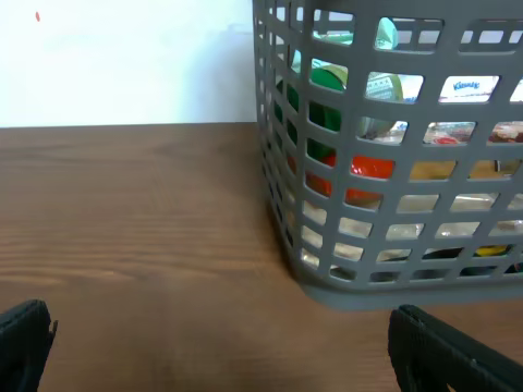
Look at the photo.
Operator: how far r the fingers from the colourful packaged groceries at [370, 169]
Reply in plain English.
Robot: Straight-line range from the fingertips to the colourful packaged groceries at [370, 169]: 14.6cm.
